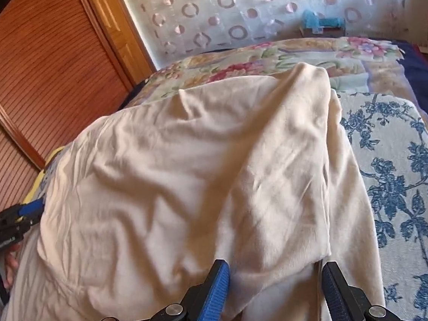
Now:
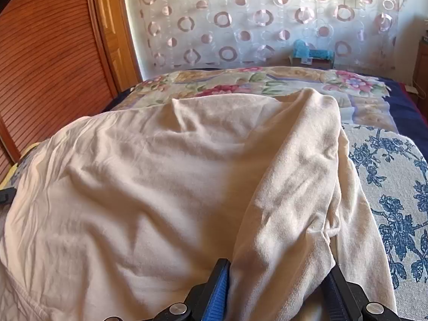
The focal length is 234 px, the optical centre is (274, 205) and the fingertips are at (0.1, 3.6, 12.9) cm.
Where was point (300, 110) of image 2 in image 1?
[290, 85]
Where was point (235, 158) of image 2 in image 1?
[236, 137]
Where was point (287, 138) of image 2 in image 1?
[276, 111]
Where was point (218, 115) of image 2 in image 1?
[219, 100]
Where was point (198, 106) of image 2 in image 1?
[202, 94]
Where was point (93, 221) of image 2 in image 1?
[119, 207]
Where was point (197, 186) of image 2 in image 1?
[203, 165]
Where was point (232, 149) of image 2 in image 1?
[232, 129]
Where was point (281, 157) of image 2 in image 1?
[271, 129]
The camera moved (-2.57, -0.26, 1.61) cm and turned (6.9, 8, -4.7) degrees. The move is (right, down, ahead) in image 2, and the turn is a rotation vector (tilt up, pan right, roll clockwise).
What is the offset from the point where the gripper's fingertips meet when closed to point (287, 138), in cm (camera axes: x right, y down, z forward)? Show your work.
Match in image 1: (276, 111)
Lens distortion: small
With the camera's turn undone = (276, 111) rotated by (-6.9, -8, 4.7) degrees = (250, 141)
Shift in x = 250 − 287 = -37 px
Pixels from centre = 250 − 274 = -24 px
Depth = (focal length × move right − pixels from centre × move ahead) / shift = (234 × (-2.57) − (-24) × 1.61) / (-37) = (-601.38 − (-38.64)) / (-37) = -562.74 / (-37) = 15.2 cm
Right of the camera ≈ 0.8 cm
Down from the camera ≈ -4.5 cm
From the fingertips = (right, down, depth) − fingertips = (0.8, -4.5, 15.2) − (0.1, 3.6, 12.9) = (0.7, -8.1, 2.3) cm
Between the fingers? no
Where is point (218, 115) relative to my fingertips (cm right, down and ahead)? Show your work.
Match in image 1: (219, 100)
Lens distortion: large, but it has little effect on this depth
With the camera's turn undone = (219, 100) rotated by (-6.9, -8, 4.7) degrees = (194, 123)
Shift in x = 194 − 218 = -24 px
Pixels from centre = 194 − 274 = -80 px
Depth = (focal length × move right − pixels from centre × move ahead) / shift = (234 × (-2.57) − (-80) × 1.61) / (-24) = (-601.38 − (-128.8)) / (-24) = -472.58 / (-24) = 19.7 cm
Right of the camera ≈ -5.1 cm
Down from the camera ≈ -8.2 cm
From the fingertips = (right, down, depth) − fingertips = (-5.1, -8.2, 19.7) − (0.1, 3.6, 12.9) = (-5.2, -11.8, 6.8) cm
Between the fingers? no
